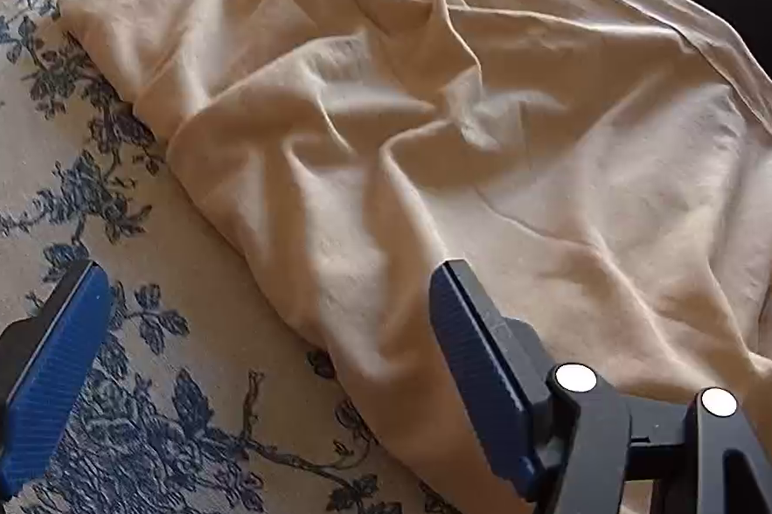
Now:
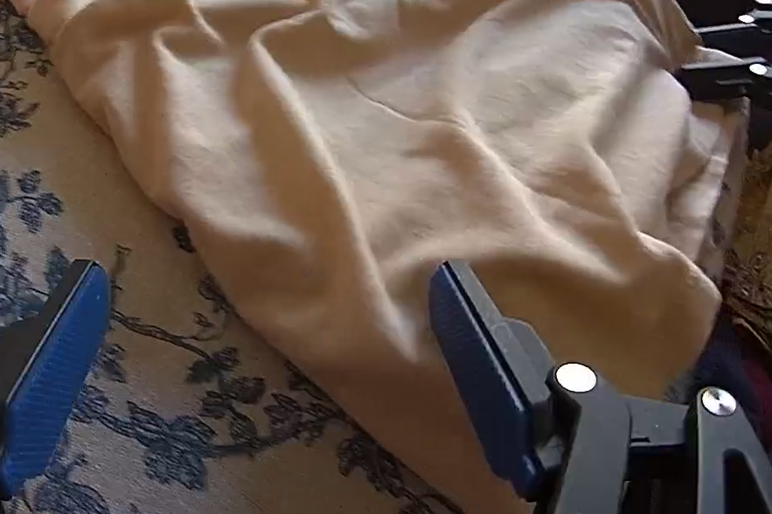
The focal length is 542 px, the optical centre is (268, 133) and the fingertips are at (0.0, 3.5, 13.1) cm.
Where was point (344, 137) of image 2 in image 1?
[479, 257]
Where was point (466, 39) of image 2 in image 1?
[587, 146]
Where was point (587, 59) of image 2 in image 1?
[695, 164]
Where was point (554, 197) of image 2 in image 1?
[678, 322]
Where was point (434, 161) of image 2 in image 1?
[570, 284]
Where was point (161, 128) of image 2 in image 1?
[300, 251]
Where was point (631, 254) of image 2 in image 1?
[742, 375]
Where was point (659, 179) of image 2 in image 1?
[759, 289]
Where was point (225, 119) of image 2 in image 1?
[362, 239]
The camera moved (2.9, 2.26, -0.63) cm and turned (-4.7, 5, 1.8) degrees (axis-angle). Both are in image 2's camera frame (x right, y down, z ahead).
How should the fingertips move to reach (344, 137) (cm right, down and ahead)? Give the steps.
Match in image 1: (479, 257)
Lens distortion: too large to triangulate
Depth by eye ≈ 17.0 cm
Right of the camera = (x - centre x) × depth / focal length = (344 - 268) × 17.0 / 542 = 2.4 cm
Down from the camera = (y - centre y) × depth / focal length = (137 - 133) × 17.0 / 542 = 0.1 cm
From the fingertips = (right, down, depth) - fingertips = (2.4, 0.1, 17.0) - (0.0, 3.5, 13.1) = (2.4, -3.4, 3.9) cm
Would closing now pinch that exact spot? no
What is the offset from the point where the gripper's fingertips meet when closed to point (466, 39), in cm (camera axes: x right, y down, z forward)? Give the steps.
Match in image 1: (587, 146)
Lens distortion: too large to triangulate
Depth by eye ≈ 19.8 cm
Right of the camera ≈ 7.7 cm
Down from the camera ≈ -3.6 cm
From the fingertips = (right, down, depth) - fingertips = (7.7, -3.6, 19.8) - (0.0, 3.5, 13.1) = (7.7, -7.1, 6.7) cm
Would closing now pinch that exact spot? no
